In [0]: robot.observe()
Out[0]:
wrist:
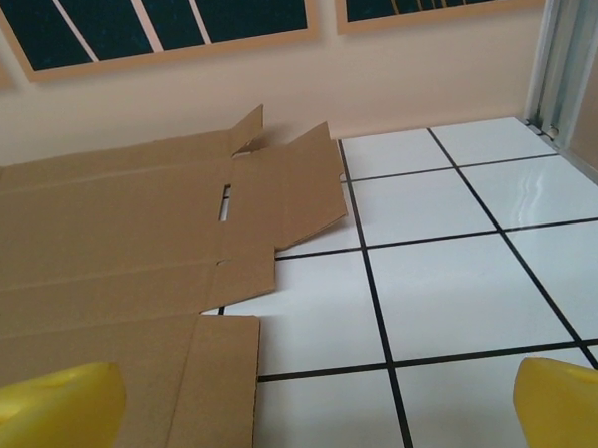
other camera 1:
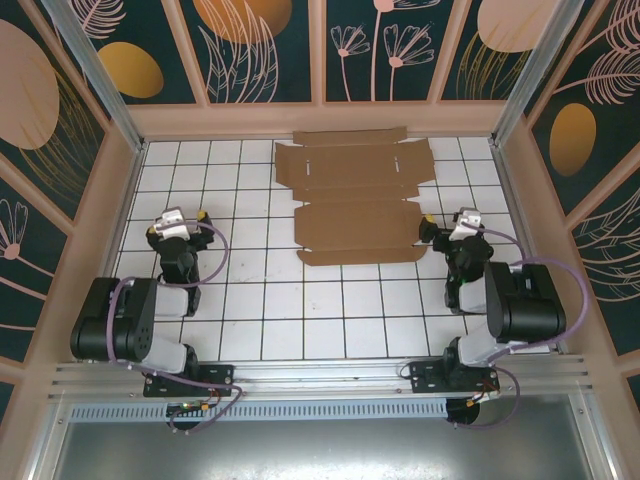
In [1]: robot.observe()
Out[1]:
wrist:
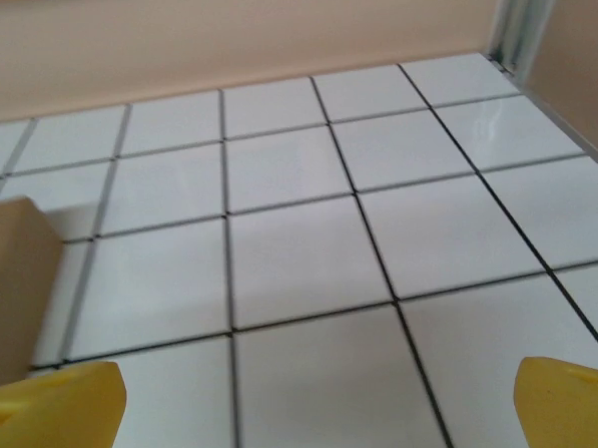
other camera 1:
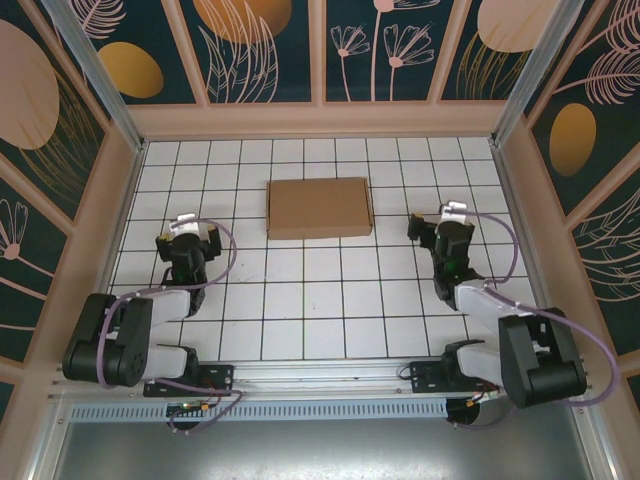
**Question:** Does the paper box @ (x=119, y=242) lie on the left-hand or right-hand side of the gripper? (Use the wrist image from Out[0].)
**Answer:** left

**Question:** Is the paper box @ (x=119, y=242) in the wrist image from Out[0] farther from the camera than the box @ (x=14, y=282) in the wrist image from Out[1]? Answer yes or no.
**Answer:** yes

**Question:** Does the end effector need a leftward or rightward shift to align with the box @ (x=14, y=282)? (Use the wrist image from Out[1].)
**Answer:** left

